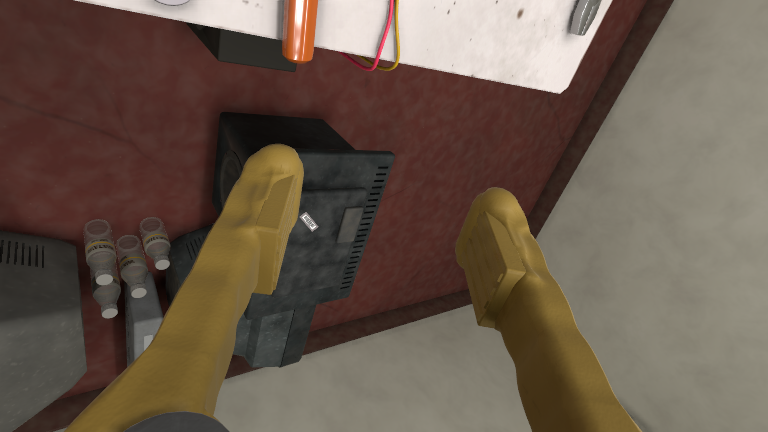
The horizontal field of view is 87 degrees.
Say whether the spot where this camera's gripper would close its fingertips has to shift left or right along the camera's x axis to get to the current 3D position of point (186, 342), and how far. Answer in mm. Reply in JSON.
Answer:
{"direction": "left", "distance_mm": 33}

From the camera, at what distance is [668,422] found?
1810 mm

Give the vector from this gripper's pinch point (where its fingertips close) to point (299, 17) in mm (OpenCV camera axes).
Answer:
(-54, -124, 123)

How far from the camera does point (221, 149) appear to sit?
3.407 ft

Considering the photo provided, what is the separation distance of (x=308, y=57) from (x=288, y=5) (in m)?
0.033

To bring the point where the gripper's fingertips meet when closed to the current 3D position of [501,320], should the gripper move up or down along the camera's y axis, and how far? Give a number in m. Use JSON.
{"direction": "down", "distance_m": 0.031}

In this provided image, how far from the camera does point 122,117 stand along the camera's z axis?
92.6 centimetres

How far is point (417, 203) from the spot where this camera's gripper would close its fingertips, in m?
1.554

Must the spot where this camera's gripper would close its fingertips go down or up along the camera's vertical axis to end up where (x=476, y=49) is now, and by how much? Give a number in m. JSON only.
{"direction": "up", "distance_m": 0.152}

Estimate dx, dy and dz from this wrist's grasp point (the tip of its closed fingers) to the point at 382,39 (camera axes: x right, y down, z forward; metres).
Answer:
(-0.001, -0.133, 0.178)

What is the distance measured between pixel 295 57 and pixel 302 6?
0.103 ft

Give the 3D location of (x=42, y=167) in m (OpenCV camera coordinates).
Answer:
(-0.752, -0.107, 0.897)

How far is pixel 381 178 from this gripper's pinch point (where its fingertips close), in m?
0.840

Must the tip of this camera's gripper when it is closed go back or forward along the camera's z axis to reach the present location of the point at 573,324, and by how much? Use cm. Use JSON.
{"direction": "back", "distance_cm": 4.1}

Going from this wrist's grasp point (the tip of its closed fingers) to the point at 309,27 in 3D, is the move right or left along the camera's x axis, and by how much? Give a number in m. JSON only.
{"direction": "left", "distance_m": 0.049}

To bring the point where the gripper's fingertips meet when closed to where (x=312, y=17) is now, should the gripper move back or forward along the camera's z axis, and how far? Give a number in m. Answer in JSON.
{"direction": "forward", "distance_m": 0.128}

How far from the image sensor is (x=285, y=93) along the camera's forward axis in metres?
1.103

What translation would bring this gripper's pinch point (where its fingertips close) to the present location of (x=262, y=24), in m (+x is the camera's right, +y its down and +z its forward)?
(-0.080, -0.123, 0.131)

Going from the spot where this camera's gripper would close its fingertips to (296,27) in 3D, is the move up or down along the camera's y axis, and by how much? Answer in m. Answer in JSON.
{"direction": "up", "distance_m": 0.119}

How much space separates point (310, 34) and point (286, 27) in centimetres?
1.6
